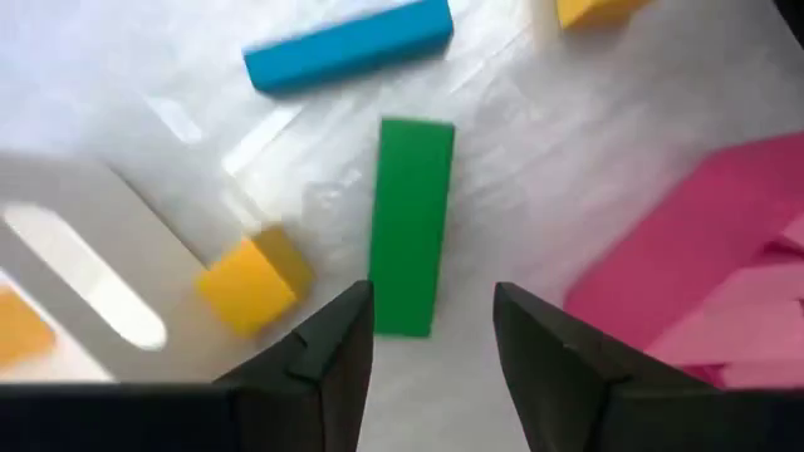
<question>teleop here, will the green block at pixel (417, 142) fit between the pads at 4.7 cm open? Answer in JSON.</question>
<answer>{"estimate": true}</answer>
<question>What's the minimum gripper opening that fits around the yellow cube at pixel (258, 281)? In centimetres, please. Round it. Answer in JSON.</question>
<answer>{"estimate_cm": 4}</answer>
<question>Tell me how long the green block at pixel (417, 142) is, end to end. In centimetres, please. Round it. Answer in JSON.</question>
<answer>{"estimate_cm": 9}</answer>
